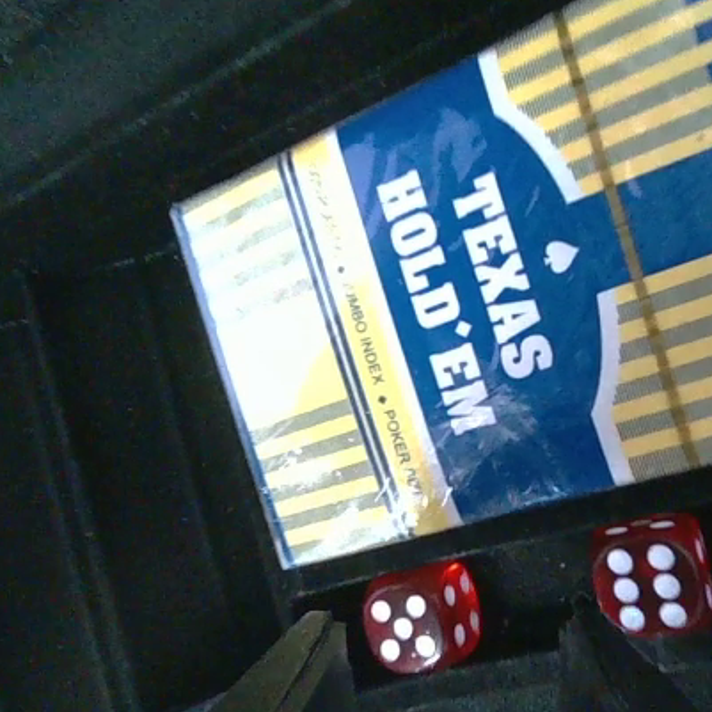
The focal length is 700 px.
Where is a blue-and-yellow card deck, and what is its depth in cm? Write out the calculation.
Pixel: (524, 288)
Edges: (440, 74), (574, 494)
Apparent size = sqrt((574 - 440)^2 + (494 - 74)^2) = 441 px
Physical size ≈ 6.3 cm
Depth = focal length * physical size / apparent size = 700 * 6.3 / 441 = 10.0 cm
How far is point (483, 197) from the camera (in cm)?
9.8
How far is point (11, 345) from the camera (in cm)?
16.7
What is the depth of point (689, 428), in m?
0.093
